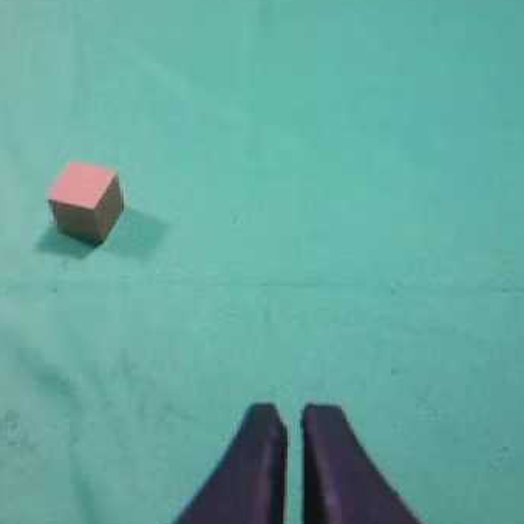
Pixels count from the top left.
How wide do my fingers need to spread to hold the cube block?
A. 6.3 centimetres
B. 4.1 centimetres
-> B.
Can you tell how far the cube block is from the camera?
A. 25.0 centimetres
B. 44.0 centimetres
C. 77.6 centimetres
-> B.
